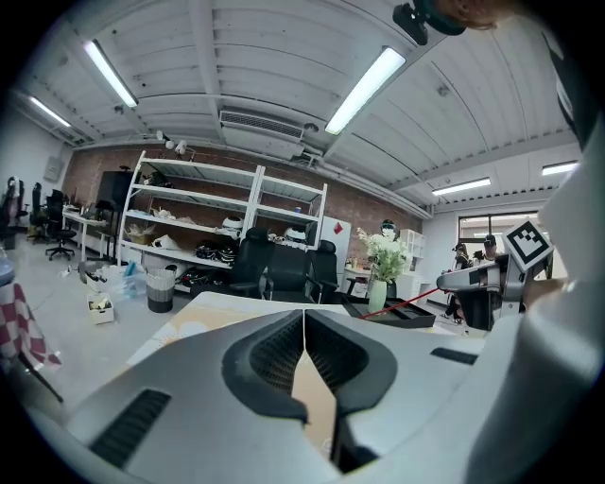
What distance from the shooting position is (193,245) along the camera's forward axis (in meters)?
2.038

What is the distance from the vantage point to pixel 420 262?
3486mm

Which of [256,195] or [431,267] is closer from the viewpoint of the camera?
[256,195]

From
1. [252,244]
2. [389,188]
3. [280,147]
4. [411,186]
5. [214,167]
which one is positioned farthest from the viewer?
[389,188]

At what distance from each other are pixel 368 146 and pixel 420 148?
2.907 ft

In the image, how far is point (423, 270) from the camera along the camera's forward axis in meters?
3.352

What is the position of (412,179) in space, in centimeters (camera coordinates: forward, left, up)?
(249.2, -239.7, 133.7)

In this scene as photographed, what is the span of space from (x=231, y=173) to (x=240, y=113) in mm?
880

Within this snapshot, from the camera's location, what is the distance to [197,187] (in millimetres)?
2087

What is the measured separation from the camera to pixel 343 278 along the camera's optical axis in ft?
8.315

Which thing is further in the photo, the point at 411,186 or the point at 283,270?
the point at 411,186

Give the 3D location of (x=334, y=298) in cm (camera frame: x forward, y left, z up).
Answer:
(175.9, -41.9, -75.3)

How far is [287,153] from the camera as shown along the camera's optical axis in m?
2.248

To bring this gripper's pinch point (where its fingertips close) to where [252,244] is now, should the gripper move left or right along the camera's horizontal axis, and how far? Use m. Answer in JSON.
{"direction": "left", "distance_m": 0.531}

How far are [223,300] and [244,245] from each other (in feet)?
3.884

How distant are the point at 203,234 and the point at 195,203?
23.13 inches

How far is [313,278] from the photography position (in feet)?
5.727

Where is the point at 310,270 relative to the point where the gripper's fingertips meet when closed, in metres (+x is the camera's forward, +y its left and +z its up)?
(1.642, -0.099, -0.325)

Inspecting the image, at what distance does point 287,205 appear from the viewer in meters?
2.553

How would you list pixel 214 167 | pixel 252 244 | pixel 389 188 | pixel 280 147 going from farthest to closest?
1. pixel 389 188
2. pixel 280 147
3. pixel 214 167
4. pixel 252 244

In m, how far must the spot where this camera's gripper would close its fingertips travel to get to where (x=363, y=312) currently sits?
0.468

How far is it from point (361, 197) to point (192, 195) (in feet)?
10.504

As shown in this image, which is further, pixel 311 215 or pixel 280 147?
pixel 311 215

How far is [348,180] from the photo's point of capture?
264.0cm

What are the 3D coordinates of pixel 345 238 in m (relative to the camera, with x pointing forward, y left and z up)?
(2.211, -0.692, 0.031)

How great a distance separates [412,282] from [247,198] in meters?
3.819

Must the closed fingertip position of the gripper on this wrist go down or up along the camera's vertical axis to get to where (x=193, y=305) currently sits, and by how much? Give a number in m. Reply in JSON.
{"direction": "down", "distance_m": 0.122}
